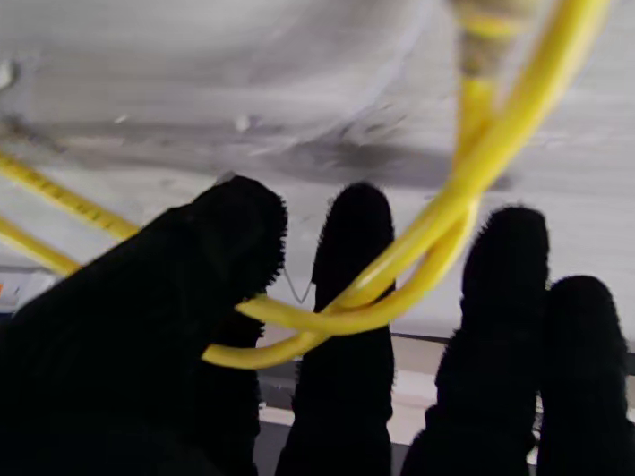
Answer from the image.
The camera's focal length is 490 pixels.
I'd like the distance from the camera to the surface at column 348, row 12. Round it. Answer: roughly 0.08 m
How far is the surface at column 493, row 57 from where the picture was taken? Round it. Answer: roughly 0.08 m
Which is closer: the surface at column 587, row 49, the surface at column 235, row 151? Answer: the surface at column 587, row 49
Between the surface at column 576, row 246 and the surface at column 602, row 118, what's closest to the camera? Answer: the surface at column 602, row 118
Give me the range from the camera to the surface at column 609, row 129. Round it. Answer: roughly 0.10 m
Give me the direct distance from the surface at column 235, row 151 to the surface at column 609, row 129. Round it. Answer: roughly 0.08 m
Give me the direct distance from the surface at column 576, row 246 to the surface at column 587, row 49. Round it. Answer: roughly 0.11 m
